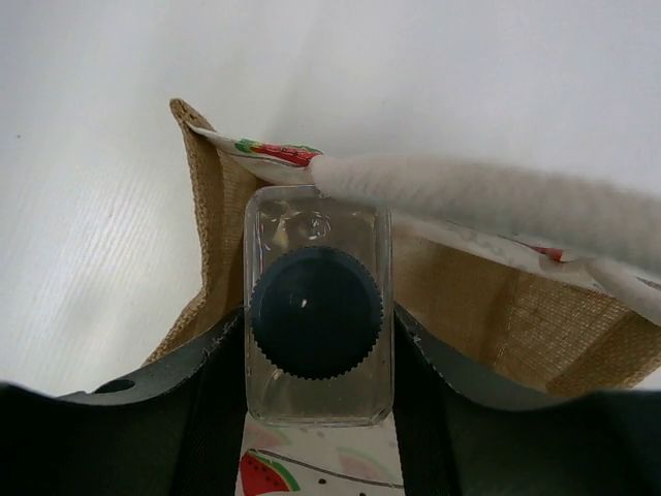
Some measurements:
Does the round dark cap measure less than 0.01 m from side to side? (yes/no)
No
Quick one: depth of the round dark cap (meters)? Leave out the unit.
0.100
